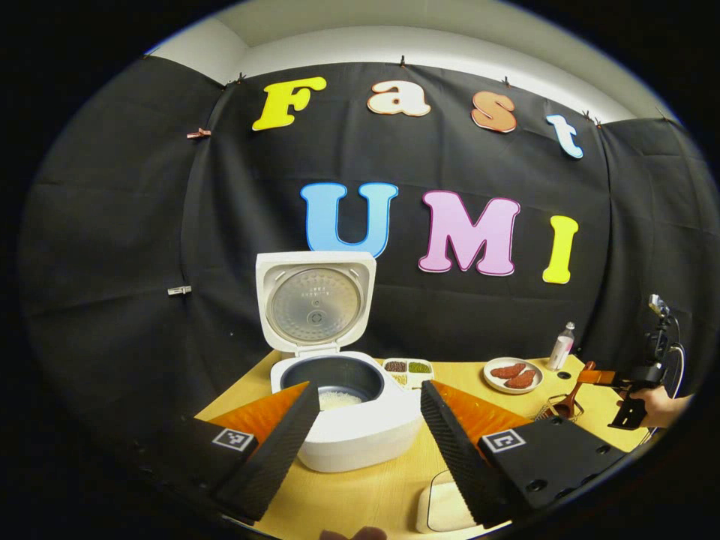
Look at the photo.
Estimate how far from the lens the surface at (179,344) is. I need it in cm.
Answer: approx. 75.0 cm
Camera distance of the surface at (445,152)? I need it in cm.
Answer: approx. 69.8 cm
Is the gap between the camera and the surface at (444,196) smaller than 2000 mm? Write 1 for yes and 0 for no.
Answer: 1
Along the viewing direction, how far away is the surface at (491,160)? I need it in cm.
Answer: approx. 66.3 cm
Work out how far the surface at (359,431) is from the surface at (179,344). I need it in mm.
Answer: approx. 914 mm
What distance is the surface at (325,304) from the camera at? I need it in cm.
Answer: approx. 49.7 cm
